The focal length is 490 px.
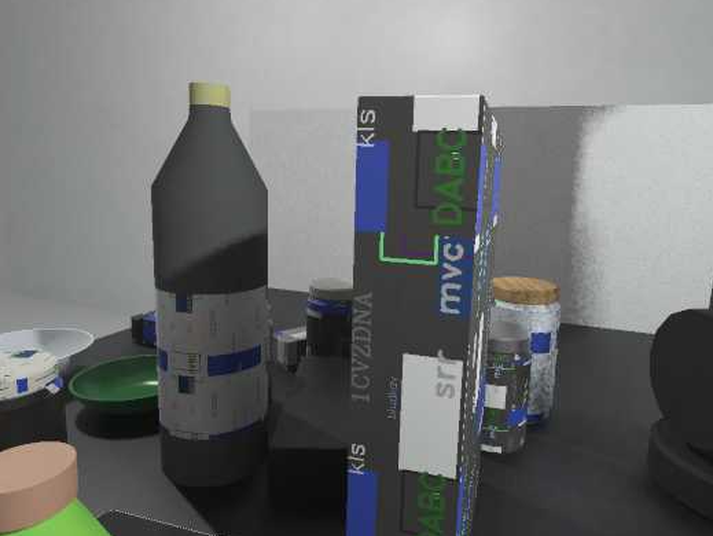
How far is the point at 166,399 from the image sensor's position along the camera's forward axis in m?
0.394

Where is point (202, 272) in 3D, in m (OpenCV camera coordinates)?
(-0.113, 0.003, 0.367)

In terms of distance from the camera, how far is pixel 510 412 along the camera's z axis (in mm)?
430

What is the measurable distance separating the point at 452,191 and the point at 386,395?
0.315 feet

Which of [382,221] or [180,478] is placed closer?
[382,221]

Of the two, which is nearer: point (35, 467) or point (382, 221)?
point (35, 467)

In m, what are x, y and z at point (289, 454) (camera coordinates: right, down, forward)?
(-0.051, 0.141, 0.380)

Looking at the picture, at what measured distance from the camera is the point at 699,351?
36.6 centimetres

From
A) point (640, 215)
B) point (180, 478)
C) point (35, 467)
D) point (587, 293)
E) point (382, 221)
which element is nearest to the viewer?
point (35, 467)

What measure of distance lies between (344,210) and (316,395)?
22.67 inches

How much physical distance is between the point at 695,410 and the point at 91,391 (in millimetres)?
569

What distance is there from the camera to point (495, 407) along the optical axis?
430 millimetres

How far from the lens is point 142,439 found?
467mm

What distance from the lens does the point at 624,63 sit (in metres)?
2.146

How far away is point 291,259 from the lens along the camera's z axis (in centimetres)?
105.8

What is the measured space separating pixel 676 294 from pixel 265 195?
2.393 feet

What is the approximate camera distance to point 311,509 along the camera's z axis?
1.218 ft
